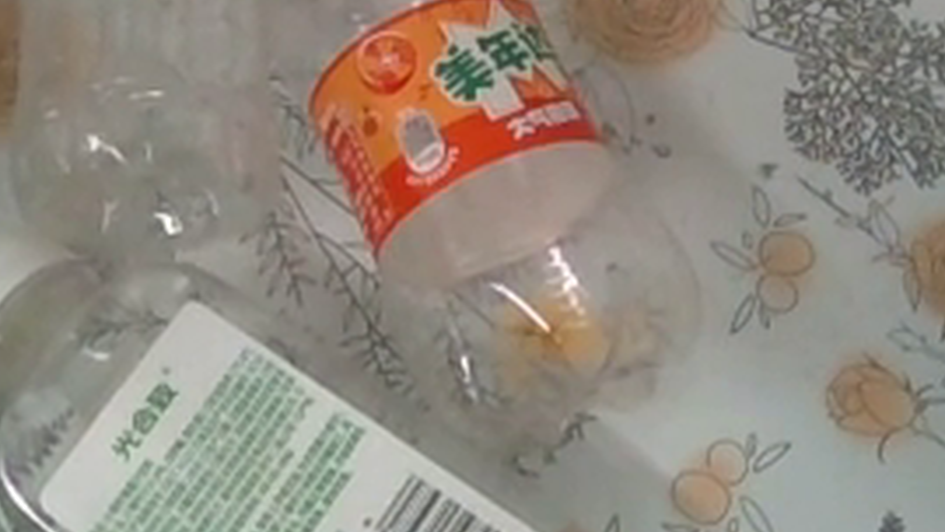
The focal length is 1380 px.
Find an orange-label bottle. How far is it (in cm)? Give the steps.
Position in the image: (453, 89)
Edges: (335, 157), (555, 50)
Size in pixels = √((555 − 335)² + (157 − 50)²) = 245 px
True size ≈ 5.4 cm
Distance = focal length × true size / size in pixels = 1380 × 5.4 / 245 = 30.4 cm
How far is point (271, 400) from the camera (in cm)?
28.5
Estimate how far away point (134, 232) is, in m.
0.30
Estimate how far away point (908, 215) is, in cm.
32.9
